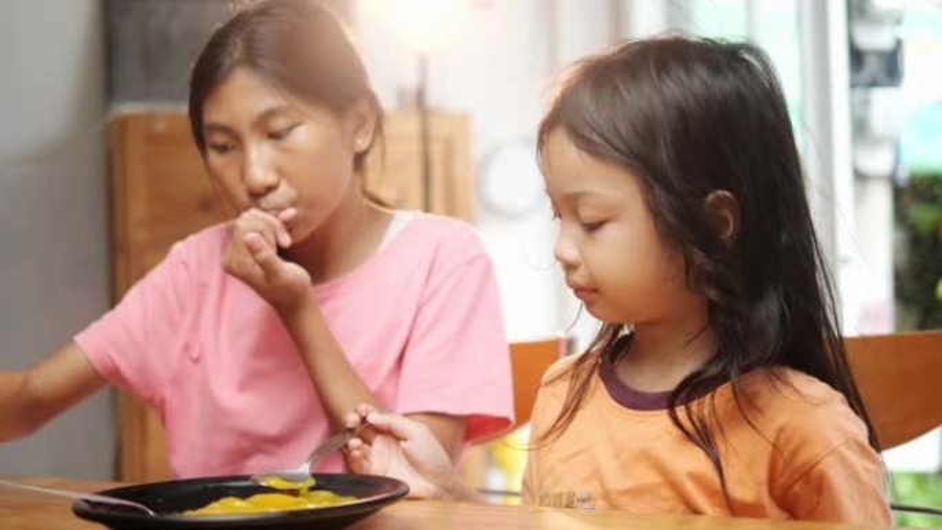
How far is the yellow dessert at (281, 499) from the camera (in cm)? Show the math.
Edges: (182, 512), (355, 497)
Physical size ≈ 12.0 cm
Size in the image = √((355 − 182)² + (512 − 497)²) = 174 px
Focal length ≈ 2170 px
Distance = focal length × physical size / size in the image = 2170 × 12.0 / 174 = 149.7 cm
